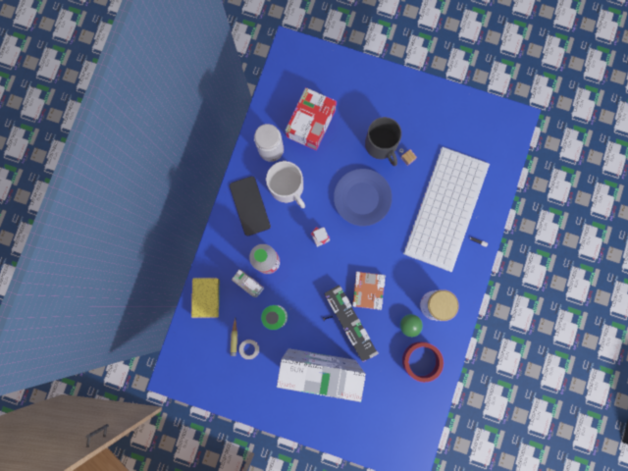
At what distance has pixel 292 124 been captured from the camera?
4.939ft

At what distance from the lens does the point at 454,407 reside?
7.425ft

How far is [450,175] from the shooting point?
5.069 feet

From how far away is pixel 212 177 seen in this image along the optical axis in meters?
2.147

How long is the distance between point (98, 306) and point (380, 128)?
84.9cm

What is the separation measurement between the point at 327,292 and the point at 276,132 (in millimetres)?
416

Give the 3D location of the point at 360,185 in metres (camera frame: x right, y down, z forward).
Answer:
(0.123, -0.130, 1.553)

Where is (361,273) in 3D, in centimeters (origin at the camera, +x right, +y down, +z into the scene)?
(12.1, 9.6, 150.0)

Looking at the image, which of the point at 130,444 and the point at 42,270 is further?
the point at 130,444

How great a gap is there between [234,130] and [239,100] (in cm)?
11.9

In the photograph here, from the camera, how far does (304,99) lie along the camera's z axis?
1513 millimetres

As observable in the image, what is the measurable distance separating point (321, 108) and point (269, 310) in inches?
20.82

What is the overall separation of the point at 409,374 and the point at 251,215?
566 mm

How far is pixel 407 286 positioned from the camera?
1.525 meters

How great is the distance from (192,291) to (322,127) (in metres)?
0.531

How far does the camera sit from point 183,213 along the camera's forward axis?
1.934 metres

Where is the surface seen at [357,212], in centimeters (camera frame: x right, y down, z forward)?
(11.4, -6.0, 154.5)

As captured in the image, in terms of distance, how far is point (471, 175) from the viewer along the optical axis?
60.82 inches

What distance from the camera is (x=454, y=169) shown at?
60.90 inches
